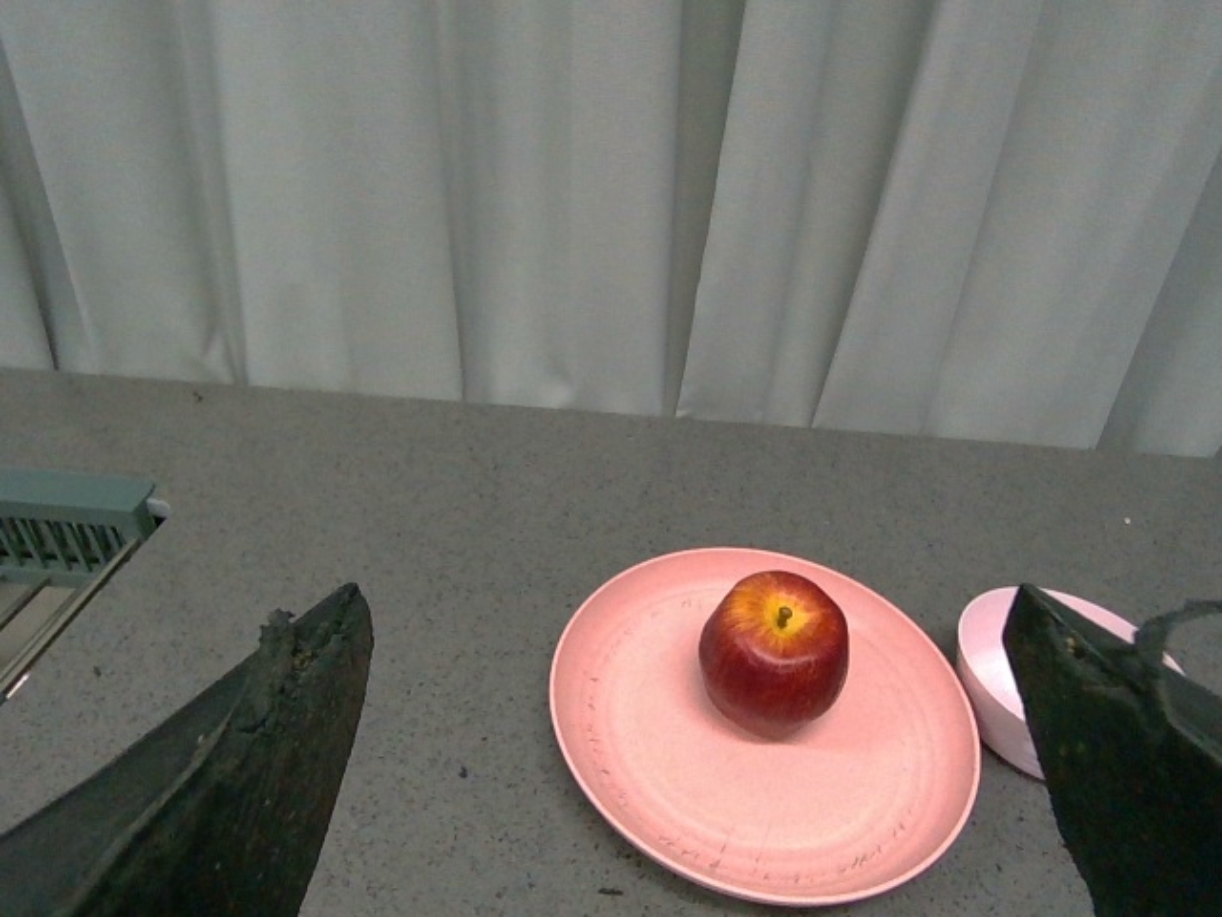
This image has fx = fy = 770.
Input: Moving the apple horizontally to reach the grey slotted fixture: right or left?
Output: left
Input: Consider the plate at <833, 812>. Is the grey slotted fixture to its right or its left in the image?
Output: left
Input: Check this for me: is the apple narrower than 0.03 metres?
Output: no
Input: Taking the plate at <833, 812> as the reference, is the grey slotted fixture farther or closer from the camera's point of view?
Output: farther
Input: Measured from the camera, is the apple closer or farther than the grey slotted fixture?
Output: closer
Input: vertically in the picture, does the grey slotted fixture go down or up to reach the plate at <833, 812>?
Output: down
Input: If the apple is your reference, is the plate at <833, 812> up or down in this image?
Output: down
